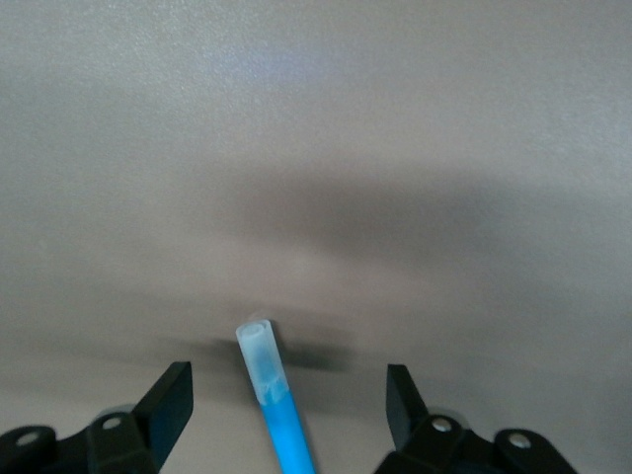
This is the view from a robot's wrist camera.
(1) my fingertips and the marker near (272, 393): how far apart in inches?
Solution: 0.5
